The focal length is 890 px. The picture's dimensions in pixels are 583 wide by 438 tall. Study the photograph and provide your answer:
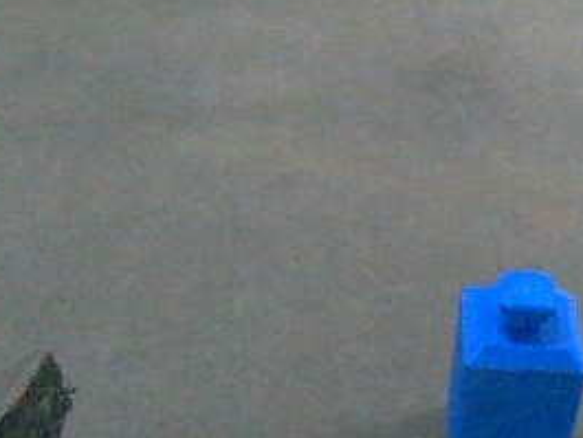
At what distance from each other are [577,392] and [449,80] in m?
0.423

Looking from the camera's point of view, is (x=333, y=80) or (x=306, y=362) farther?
(x=333, y=80)

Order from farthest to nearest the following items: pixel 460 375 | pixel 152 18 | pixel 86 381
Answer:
pixel 152 18, pixel 86 381, pixel 460 375

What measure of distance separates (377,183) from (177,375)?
20.3cm

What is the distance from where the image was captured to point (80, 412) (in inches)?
15.78

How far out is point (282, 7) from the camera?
0.846 metres

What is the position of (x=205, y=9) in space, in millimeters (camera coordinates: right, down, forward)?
(-79, -196, 839)

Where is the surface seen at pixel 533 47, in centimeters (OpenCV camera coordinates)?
(21.3, -15.2, 76.6)

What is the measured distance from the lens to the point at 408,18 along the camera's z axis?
82.4 cm

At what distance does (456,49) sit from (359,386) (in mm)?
431

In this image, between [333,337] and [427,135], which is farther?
[427,135]

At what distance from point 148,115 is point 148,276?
0.201m

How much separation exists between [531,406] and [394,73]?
0.433 meters

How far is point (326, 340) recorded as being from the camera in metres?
0.437

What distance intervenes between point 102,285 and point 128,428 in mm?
107

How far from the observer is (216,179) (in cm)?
57.2

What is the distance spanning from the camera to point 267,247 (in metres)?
0.506

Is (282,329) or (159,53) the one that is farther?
(159,53)

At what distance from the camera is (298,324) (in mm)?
447

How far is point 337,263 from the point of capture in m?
0.492

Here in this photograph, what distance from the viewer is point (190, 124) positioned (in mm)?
639

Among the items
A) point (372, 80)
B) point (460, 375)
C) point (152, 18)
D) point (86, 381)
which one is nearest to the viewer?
point (460, 375)

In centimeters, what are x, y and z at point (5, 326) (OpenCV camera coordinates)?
(-13.9, 5.3, 45.2)
